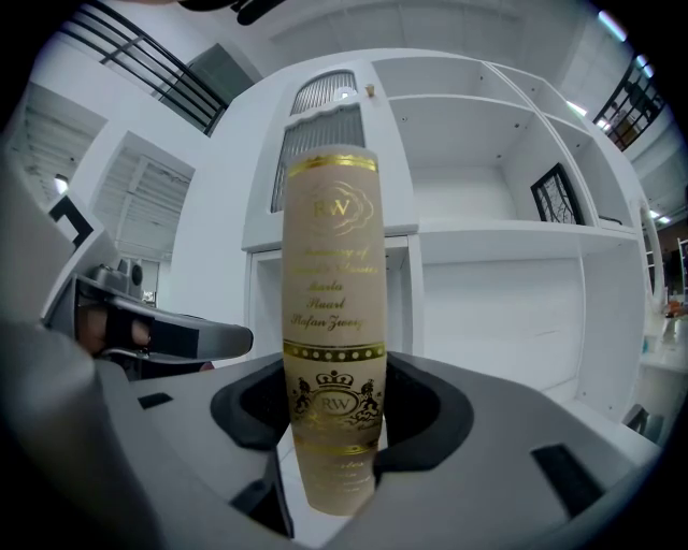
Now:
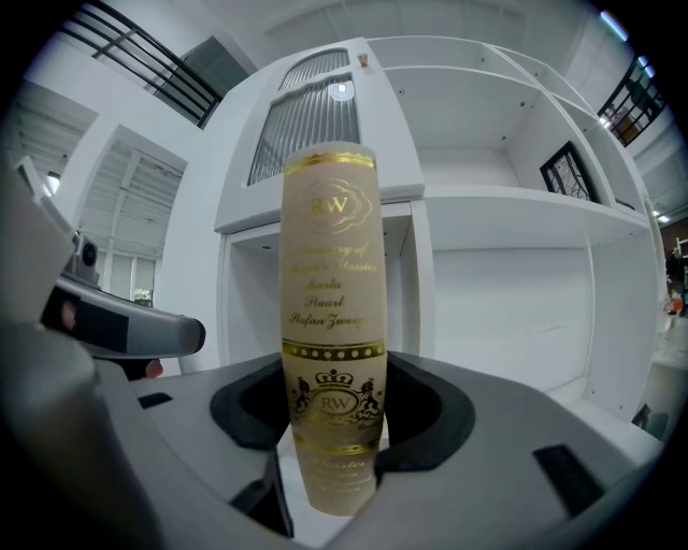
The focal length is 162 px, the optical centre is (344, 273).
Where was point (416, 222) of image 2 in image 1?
[411, 252]
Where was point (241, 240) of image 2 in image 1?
[267, 259]
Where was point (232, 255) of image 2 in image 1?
[259, 272]
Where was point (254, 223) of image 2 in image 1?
[279, 246]
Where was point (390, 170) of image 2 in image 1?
[390, 206]
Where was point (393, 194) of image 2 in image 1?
[392, 230]
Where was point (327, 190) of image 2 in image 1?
moved
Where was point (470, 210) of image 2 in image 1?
[456, 238]
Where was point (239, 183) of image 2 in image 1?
[262, 207]
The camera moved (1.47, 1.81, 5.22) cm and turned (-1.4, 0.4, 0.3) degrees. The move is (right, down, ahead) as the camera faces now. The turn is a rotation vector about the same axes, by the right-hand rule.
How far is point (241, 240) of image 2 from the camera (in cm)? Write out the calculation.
Same point in image 1: (267, 259)
Lens distortion: too large to triangulate
Depth by eye ≈ 21.5 cm
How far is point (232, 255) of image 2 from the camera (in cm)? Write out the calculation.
Same point in image 1: (259, 272)
Lens distortion: too large to triangulate
Depth by eye ≈ 22.3 cm
